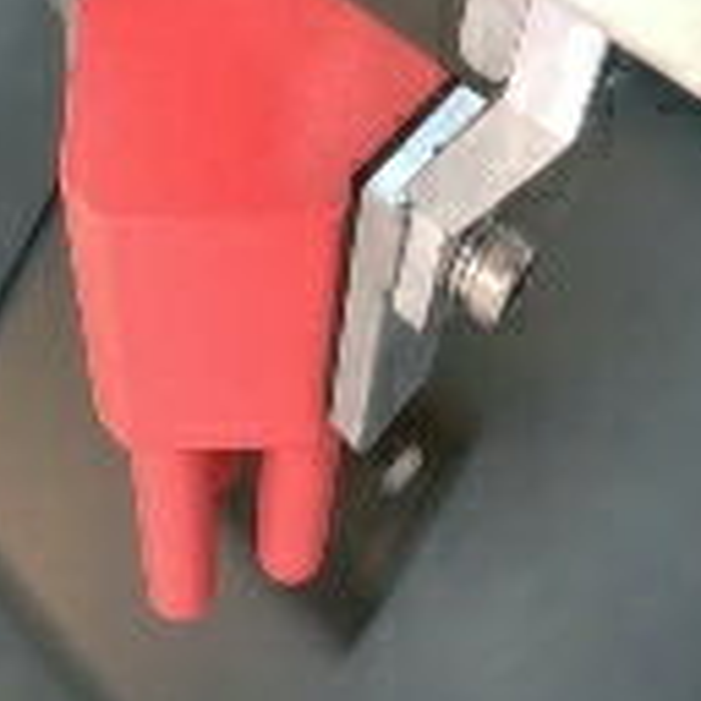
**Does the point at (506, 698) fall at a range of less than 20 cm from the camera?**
No

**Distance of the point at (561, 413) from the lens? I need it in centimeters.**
Its depth is about 45.3 cm.

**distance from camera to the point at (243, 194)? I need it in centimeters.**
Looks like 10.7 cm.

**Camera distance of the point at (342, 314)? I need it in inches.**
4.6 in.

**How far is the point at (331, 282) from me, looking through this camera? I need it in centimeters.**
I'd say 11.2 cm.

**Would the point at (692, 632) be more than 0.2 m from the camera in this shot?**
Yes

